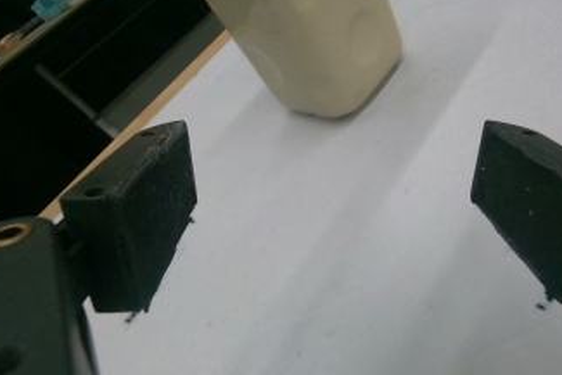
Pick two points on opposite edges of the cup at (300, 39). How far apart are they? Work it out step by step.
Physical size ≈ 10.7 cm
Edges: (234, 39), (400, 39)
Size in pixels = 400 − 234 = 166 px
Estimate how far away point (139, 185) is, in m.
0.076
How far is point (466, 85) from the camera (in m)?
0.219
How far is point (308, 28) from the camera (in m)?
0.199
